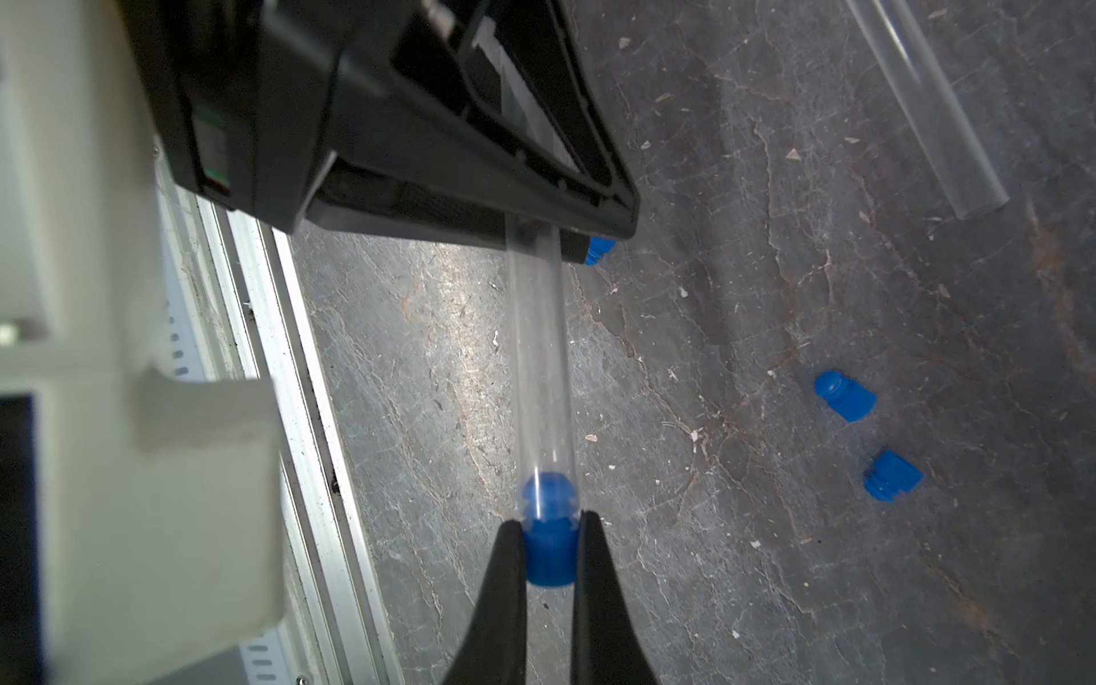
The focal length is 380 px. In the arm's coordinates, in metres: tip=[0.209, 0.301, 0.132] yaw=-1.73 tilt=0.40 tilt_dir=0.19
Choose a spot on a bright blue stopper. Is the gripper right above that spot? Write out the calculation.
Bright blue stopper: pixel (551, 557)
Where the gripper would land: (542, 550)
Gap right in the picture ≈ 0.003 m
Gap up in the picture ≈ 0.005 m
Picture right, in the arm's axes = (cos(yaw), sin(yaw)) = (cos(-1.73), sin(-1.73)) = (-0.159, -0.987)
Picture up, in the arm's axes = (-sin(yaw), cos(yaw)) = (0.987, -0.159)
Move = gap right × picture right + gap up × picture up = 0.003 × (-0.159, -0.987) + 0.005 × (0.987, -0.159) = (0.004, -0.004) m
New position = tip + move = (0.209, 0.301) + (0.004, -0.004) = (0.213, 0.297) m
Distance to move = √(0.004² + (-0.004)²) = 0.006 m
Lined up (within 0.02 m)? 0.006 < 0.02, so yes
